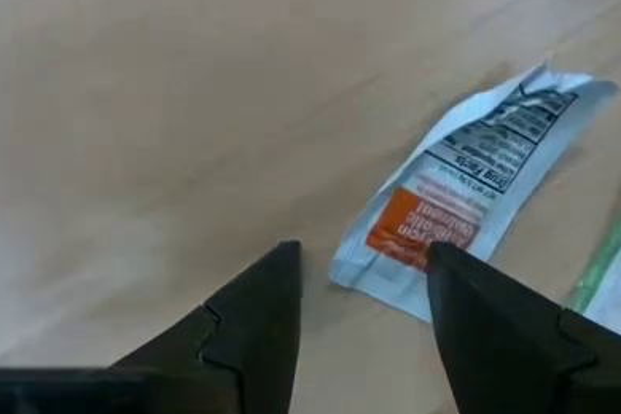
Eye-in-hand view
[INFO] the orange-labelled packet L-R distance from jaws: 2 centimetres right
